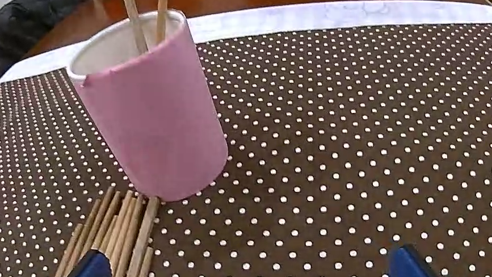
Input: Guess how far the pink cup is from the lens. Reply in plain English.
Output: Looking through the camera, the pink cup is about 0.193m away.
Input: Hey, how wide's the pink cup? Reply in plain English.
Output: To grasp the pink cup, the gripper must open about 0.074m.
